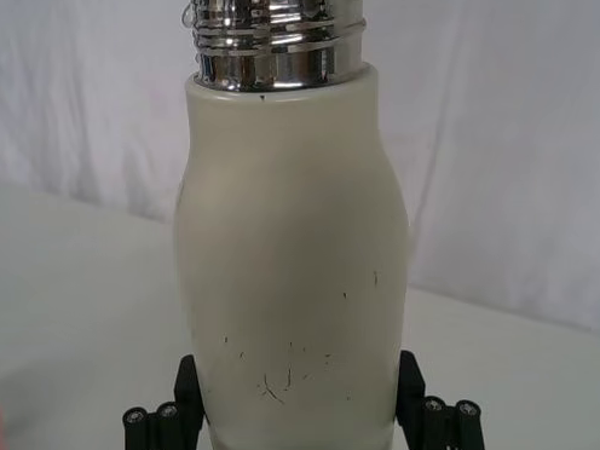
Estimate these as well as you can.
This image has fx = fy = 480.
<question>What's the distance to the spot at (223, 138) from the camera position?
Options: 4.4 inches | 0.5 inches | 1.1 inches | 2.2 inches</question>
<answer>4.4 inches</answer>
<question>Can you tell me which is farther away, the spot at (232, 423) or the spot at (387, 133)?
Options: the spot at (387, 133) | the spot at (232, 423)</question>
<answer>the spot at (387, 133)</answer>
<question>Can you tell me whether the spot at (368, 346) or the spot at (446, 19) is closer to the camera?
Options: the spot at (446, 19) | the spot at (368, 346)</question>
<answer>the spot at (368, 346)</answer>
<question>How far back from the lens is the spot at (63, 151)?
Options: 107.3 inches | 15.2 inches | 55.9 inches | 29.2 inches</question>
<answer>29.2 inches</answer>
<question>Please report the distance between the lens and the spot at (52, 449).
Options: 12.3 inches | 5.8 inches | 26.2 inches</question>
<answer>12.3 inches</answer>
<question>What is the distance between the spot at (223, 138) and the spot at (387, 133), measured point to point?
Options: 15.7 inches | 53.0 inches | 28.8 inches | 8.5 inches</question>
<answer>15.7 inches</answer>
